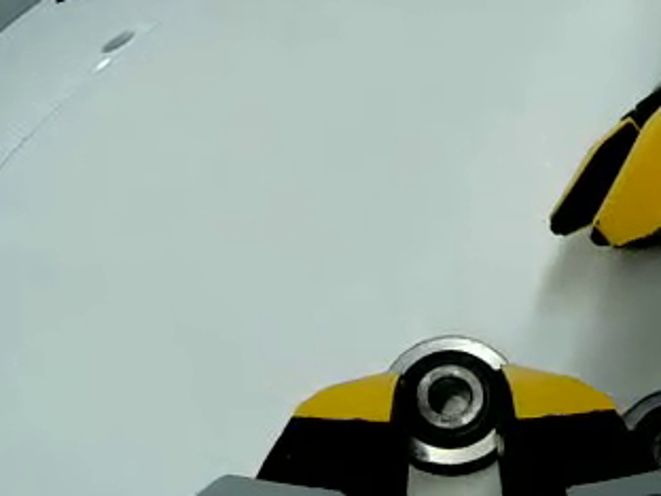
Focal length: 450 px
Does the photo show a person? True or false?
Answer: false
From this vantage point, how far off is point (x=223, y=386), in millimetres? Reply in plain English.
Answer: Around 167 millimetres.
